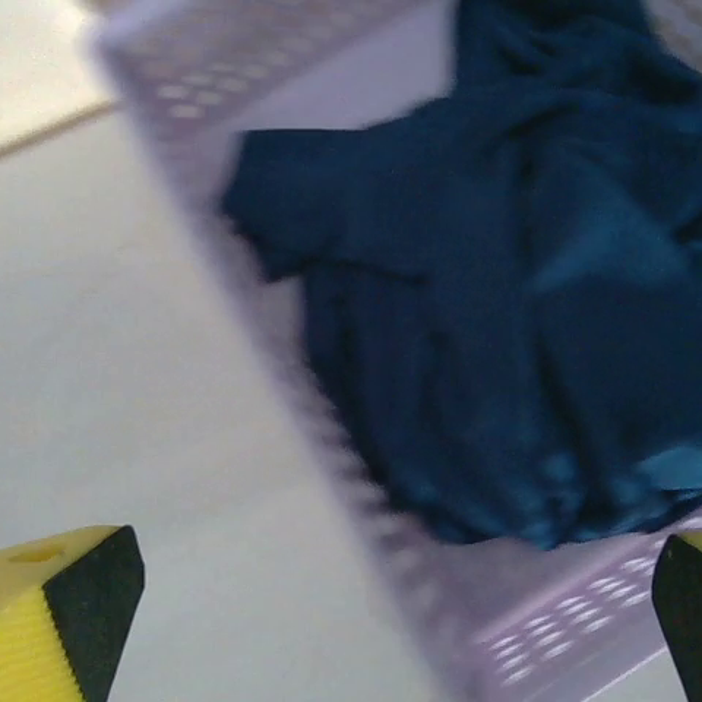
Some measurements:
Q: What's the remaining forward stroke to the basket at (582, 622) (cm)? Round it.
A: 7
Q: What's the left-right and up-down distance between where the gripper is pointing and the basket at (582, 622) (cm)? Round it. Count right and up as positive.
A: 7, -11
